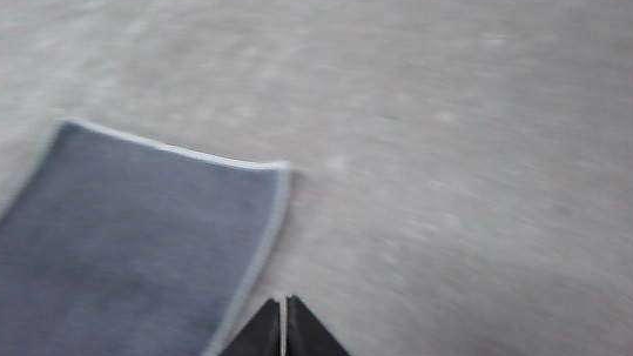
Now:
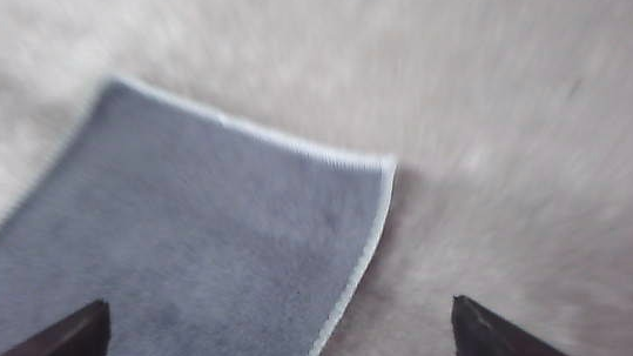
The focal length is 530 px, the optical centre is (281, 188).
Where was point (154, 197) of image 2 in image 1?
[114, 205]
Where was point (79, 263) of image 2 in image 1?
[59, 257]
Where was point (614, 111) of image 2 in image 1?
[410, 129]
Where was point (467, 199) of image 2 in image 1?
[331, 186]
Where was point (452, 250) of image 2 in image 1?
[324, 217]
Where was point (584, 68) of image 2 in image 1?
[393, 105]
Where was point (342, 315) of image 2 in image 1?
[262, 264]
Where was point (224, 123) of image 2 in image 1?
[162, 150]
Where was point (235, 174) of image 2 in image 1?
[175, 184]
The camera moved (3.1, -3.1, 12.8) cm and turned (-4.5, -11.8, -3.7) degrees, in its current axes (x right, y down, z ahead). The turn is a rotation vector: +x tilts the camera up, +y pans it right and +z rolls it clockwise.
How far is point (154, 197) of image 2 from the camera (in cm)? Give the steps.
In image 1: (114, 205)
Lens distortion: small
Corrected for the turn = (114, 205) rotated by (4.5, 11.8, 3.7) degrees = (229, 156)
Parallax in x = 229 − 154 = 75 px
Pixels from centre = 229 − 281 = -52 px
Depth = (focal length × move right − pixels from centre × move ahead) / parallax = (530 × 3.1 − (-52) × 12.8) / 75 = (1643 − (-665.6)) / 75 = 2308.6 / 75 = 30.8 cm
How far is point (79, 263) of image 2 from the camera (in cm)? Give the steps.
In image 1: (59, 257)
Lens distortion: small
Corrected for the turn = (59, 257) rotated by (4.5, 11.8, 3.7) degrees = (177, 202)
Parallax in x = 177 − 79 = 98 px
Pixels from centre = 177 − 281 = -104 px
Depth = (focal length × move right − pixels from centre × move ahead) / parallax = (530 × 3.1 − (-104) × 12.8) / 98 = (1643 − (-1331.2)) / 98 = 2974.2 / 98 = 30.3 cm
